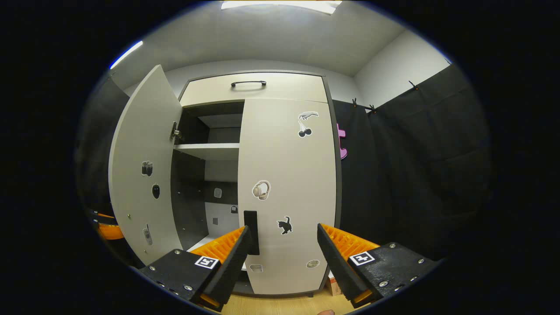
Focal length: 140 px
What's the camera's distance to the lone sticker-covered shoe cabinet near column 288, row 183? 32.9 cm
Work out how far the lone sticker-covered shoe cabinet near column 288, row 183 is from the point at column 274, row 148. 10.2 cm
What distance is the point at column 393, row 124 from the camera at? 73.0 cm
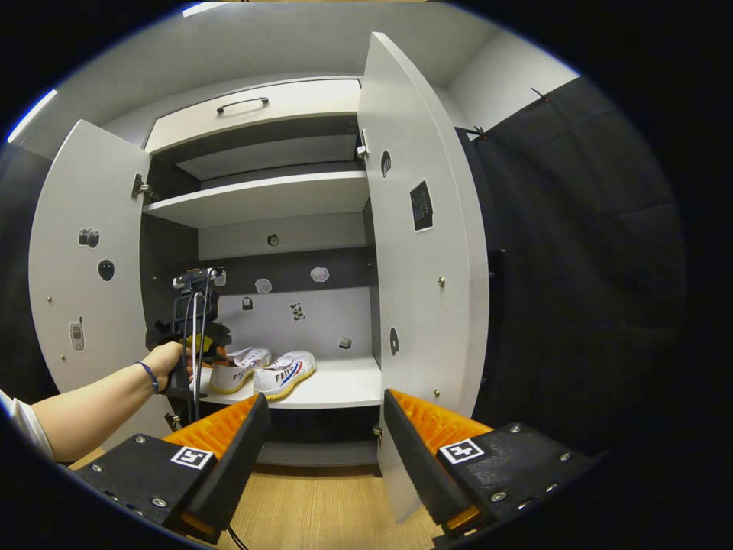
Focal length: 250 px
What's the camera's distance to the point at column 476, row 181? 88.6 cm
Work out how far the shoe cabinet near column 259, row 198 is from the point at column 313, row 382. 47.4 cm
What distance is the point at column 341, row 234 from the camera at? 67.2 cm
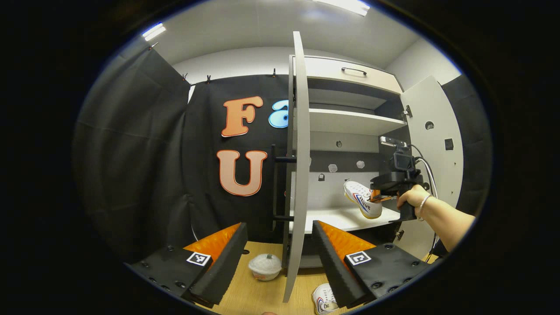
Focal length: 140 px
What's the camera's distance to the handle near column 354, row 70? 41.5 cm
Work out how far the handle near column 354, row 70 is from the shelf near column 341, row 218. 71.4 cm
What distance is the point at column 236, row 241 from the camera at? 10.4 cm
